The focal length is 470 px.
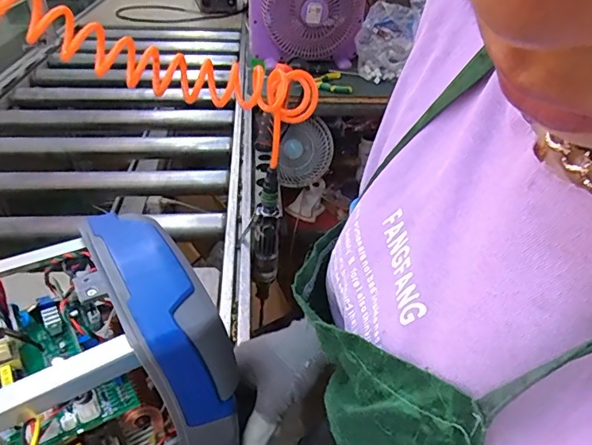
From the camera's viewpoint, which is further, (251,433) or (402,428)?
(251,433)

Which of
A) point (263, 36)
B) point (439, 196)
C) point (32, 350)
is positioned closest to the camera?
point (439, 196)

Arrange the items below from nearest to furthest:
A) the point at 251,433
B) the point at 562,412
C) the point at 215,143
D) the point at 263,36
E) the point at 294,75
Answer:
the point at 562,412 → the point at 251,433 → the point at 294,75 → the point at 215,143 → the point at 263,36

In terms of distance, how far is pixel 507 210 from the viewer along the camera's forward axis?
0.183 metres

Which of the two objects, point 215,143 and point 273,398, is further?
point 215,143

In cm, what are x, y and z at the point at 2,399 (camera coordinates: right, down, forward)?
(-15.5, 9.4, 24.7)

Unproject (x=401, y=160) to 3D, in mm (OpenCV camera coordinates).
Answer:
(61, -35, 268)

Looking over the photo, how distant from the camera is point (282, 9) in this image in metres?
1.205

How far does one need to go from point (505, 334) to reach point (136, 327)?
20.2cm

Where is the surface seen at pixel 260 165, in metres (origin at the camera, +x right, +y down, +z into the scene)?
(-0.076, -0.122, 1.001)

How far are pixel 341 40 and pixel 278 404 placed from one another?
1.141m

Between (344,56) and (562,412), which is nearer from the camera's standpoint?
(562,412)

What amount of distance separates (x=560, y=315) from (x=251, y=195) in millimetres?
740

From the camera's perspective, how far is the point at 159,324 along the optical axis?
0.916ft

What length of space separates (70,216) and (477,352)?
774 mm

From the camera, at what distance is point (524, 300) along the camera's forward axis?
16.9 centimetres

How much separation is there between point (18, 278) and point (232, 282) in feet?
1.020

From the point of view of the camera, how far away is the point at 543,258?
0.165 metres

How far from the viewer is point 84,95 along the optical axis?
4.085 ft

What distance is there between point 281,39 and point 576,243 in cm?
118.9

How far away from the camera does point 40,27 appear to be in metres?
0.519

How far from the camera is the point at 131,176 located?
2.948 feet

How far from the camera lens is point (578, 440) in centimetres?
15.0
